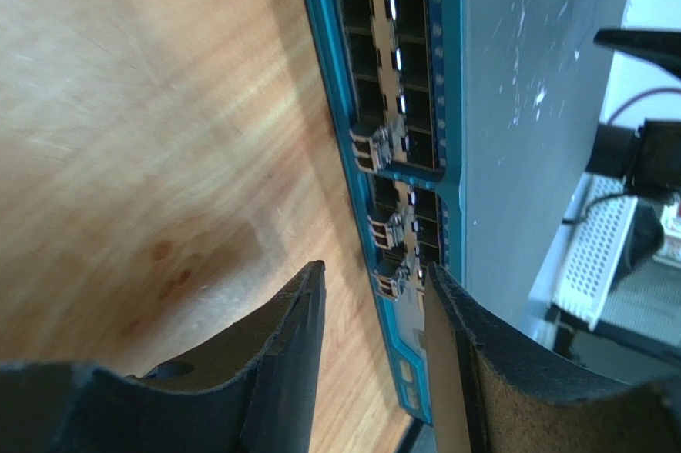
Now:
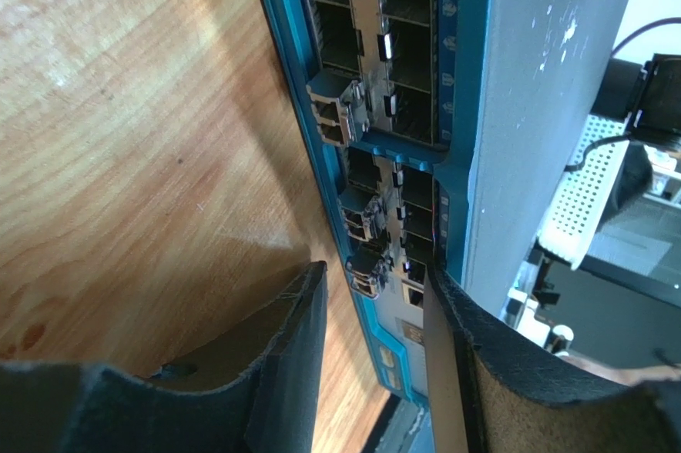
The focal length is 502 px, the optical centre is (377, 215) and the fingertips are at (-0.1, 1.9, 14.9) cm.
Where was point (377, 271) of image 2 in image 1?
[397, 276]
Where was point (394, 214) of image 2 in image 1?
[409, 227]
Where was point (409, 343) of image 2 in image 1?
[423, 353]
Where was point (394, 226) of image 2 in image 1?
[409, 238]
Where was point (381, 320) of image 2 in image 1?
[401, 333]
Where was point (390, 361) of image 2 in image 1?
[408, 376]
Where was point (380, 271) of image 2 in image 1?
[399, 277]
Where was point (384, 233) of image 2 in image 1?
[402, 244]
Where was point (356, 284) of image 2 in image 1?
[380, 287]
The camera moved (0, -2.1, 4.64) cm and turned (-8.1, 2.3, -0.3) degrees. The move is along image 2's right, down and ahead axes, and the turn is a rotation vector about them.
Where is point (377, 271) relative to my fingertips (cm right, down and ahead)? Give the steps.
In image 1: (397, 276)
Lens distortion: small
Corrected for the turn = (397, 276) rotated by (8.1, -2.3, 0.3) degrees = (377, 205)
Parallax in y = 205 − 271 = -66 px
Pixels from centre = 205 − 215 = -10 px
Depth = (focal length × move down − pixels from centre × move ahead) ÷ parallax = (502 × (-2.1) − (-10) × 4.64) ÷ (-66) = (-1054.2 − (-46.4)) ÷ (-66) = -1007.8 ÷ (-66) = 15.3 cm
Right of the camera = (x − centre x) × depth ÷ focal length = (377 − 377) × 15.3 ÷ 502 = 0.0 cm
Down from the camera = (y − centre y) × depth ÷ focal length = (271 − 215) × 15.3 ÷ 502 = 1.7 cm
From the fingertips = (right, down, depth) − fingertips = (0.0, 1.7, 15.3) − (-0.1, 1.9, 14.9) = (0.1, -0.2, 0.4) cm
Between the fingers? yes
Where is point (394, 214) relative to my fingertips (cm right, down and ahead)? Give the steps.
In image 1: (409, 227)
Lens distortion: small
Corrected for the turn = (409, 227) rotated by (8.1, -2.3, 0.3) degrees = (389, 156)
Parallax in y = 156 − 214 = -58 px
Pixels from centre = 156 − 215 = -59 px
Depth = (focal length × move down − pixels from centre × move ahead) ÷ parallax = (502 × (-2.1) − (-59) × 4.64) ÷ (-58) = (-1054.2 − (-273.76)) ÷ (-58) = -780.44 ÷ (-58) = 13.5 cm
Right of the camera = (x − centre x) × depth ÷ focal length = (394 − 377) × 13.5 ÷ 502 = 0.5 cm
Down from the camera = (y − centre y) × depth ÷ focal length = (214 − 215) × 13.5 ÷ 502 = 0.0 cm
From the fingertips = (right, down, depth) − fingertips = (0.5, 0.0, 13.5) − (-0.1, 1.9, 14.9) = (0.6, -1.9, -1.4) cm
Between the fingers? no
